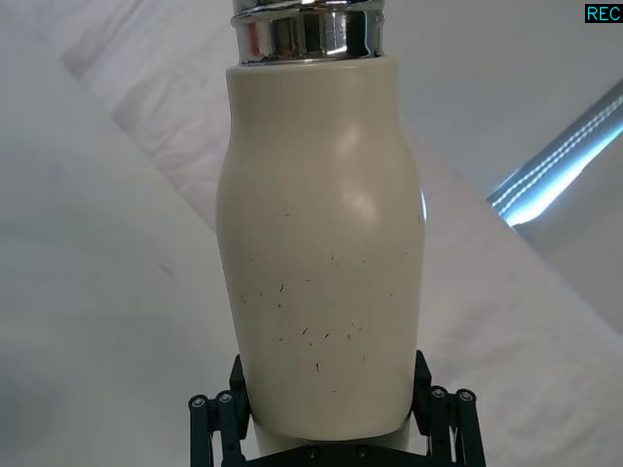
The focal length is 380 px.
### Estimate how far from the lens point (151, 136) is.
609 mm

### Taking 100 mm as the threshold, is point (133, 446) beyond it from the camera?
Yep

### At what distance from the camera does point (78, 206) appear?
355 mm

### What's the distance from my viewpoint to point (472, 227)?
528 mm

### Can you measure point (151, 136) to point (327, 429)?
594 mm

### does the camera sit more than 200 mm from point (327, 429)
Nope

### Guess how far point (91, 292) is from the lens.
288 mm

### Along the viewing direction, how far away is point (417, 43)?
671 mm

